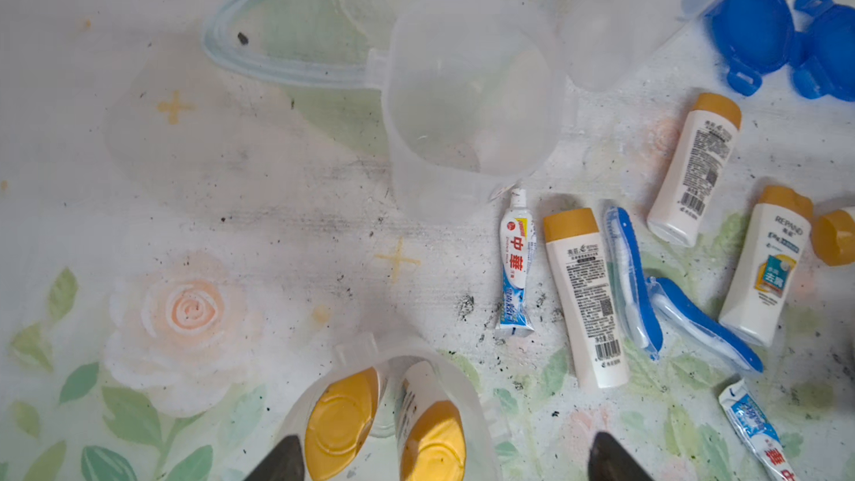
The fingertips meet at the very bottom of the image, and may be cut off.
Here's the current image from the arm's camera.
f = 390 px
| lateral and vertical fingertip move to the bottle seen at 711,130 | right 205 millimetres; up 22 millimetres |
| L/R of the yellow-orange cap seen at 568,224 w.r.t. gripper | right |
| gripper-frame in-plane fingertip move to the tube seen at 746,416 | right 224 millimetres; down 157 millimetres |
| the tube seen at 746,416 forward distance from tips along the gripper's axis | 143 millimetres |
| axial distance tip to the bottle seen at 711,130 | 246 millimetres |
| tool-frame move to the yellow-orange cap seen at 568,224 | right 85 millimetres; down 29 millimetres; forward 191 millimetres |
